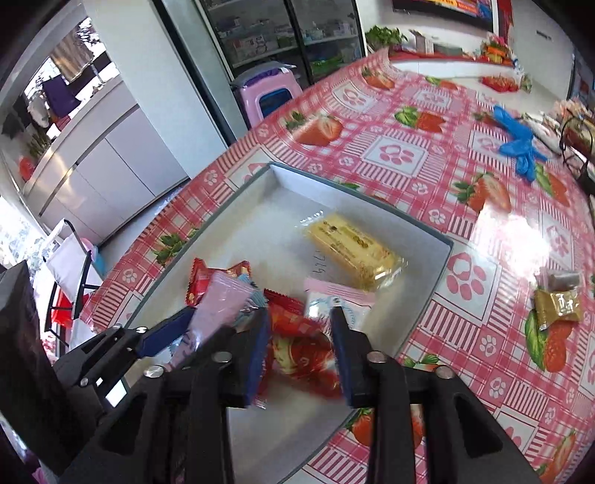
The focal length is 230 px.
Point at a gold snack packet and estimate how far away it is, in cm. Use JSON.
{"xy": [375, 266], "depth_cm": 17.3}
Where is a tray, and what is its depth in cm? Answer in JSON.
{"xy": [257, 227], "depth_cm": 24.4}
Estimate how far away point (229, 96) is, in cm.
84.3
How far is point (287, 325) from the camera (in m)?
0.150
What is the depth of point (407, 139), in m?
0.268
